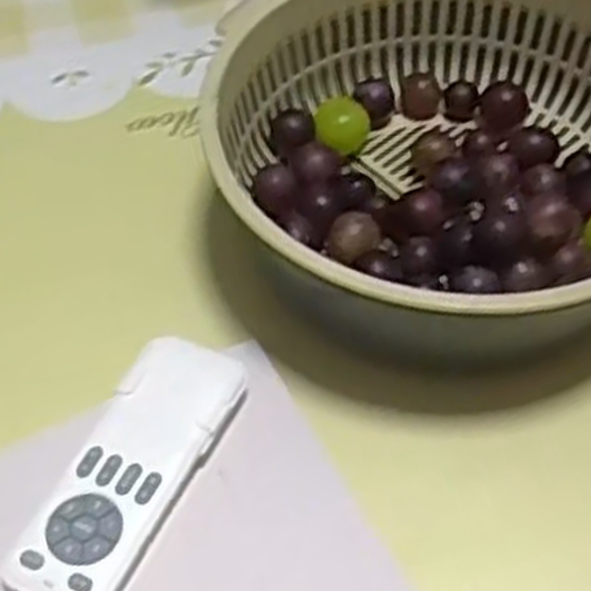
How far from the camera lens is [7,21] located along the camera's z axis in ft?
2.122

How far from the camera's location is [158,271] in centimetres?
51.6

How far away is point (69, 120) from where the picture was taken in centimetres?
58.7

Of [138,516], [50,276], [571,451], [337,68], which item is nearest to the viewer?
[138,516]

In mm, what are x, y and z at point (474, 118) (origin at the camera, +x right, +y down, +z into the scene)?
(95, -93, 565)

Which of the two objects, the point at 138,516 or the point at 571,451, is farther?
the point at 571,451

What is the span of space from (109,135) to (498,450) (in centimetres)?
26.8

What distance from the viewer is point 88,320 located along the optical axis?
19.63 inches

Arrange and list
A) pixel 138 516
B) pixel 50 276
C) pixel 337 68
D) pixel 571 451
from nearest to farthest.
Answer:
1. pixel 138 516
2. pixel 571 451
3. pixel 50 276
4. pixel 337 68

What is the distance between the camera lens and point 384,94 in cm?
55.5

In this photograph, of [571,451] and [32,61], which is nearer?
[571,451]

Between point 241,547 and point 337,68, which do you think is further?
point 337,68

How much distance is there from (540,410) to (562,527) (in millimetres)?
54

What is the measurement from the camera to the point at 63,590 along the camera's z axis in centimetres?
39.8

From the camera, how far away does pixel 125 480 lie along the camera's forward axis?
42.3 cm

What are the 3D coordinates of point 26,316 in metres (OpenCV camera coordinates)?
(-0.126, 0.010, 0.501)

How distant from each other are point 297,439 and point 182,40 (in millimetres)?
280

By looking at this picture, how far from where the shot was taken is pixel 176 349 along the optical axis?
1.520 feet

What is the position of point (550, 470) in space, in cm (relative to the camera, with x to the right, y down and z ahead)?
(11.2, 7.7, 46.3)

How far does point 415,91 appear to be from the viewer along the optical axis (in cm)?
56.5

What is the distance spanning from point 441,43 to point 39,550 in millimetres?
337

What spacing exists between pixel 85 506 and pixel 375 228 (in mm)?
183

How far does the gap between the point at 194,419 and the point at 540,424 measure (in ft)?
0.509
